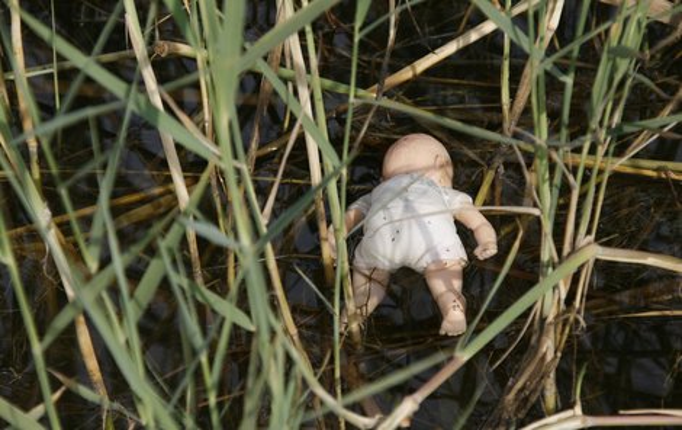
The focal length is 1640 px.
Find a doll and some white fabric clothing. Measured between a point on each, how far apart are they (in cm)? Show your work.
Doll: pixel (415, 231), depth ≈ 179.7 cm
White fabric clothing: pixel (409, 224), depth ≈ 180.4 cm
Gap in the image plane ≈ 1.0 cm
Depth gap = 180.4 - 179.7 = 0.7 cm
Distance = √(gap in the image plane² + depth gap²) = √(1.0² + 0.7²) = 1.2 cm
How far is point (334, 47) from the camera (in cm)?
227.1
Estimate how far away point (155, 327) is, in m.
1.84
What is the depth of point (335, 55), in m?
2.26
